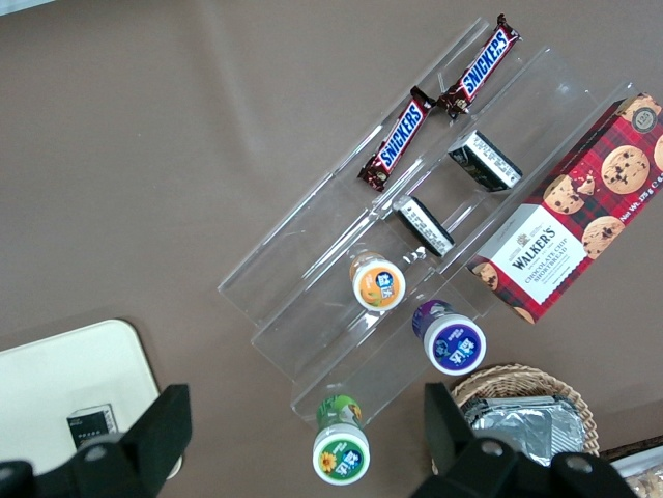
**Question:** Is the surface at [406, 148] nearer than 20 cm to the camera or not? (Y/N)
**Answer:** N

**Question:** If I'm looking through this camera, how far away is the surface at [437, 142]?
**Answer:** 55.9 cm

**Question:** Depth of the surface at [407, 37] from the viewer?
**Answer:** 54.6 cm

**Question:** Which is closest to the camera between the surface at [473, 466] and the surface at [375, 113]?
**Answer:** the surface at [473, 466]

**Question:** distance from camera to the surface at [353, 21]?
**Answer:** 54.1 cm

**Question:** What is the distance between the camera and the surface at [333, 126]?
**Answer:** 55.4 cm

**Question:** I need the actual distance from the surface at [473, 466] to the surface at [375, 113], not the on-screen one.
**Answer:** 51.5 cm

